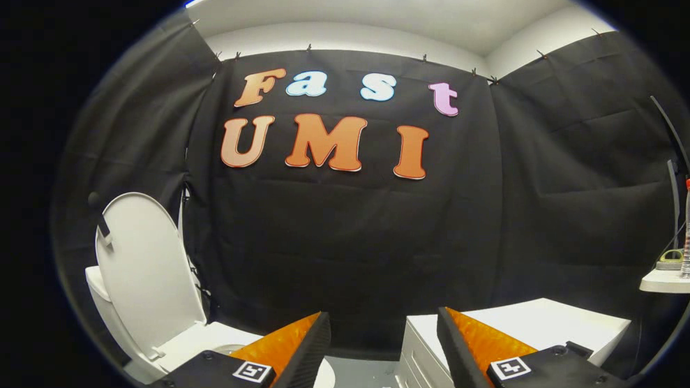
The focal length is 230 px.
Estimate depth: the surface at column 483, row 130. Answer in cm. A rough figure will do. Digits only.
125
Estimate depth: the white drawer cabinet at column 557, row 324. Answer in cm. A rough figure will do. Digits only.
38
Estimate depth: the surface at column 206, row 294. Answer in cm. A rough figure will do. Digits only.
128
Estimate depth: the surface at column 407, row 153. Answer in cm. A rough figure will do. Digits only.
123
